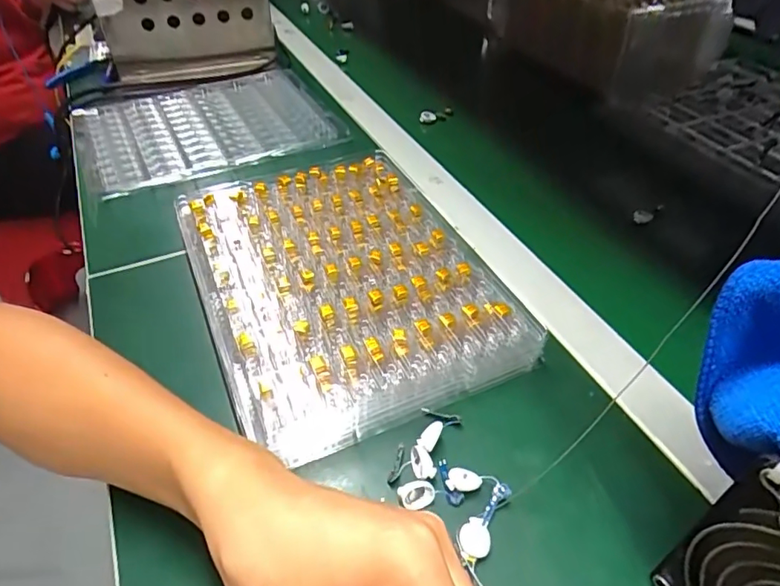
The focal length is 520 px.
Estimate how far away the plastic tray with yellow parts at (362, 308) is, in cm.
38.9
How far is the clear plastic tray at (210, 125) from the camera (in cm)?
57.5
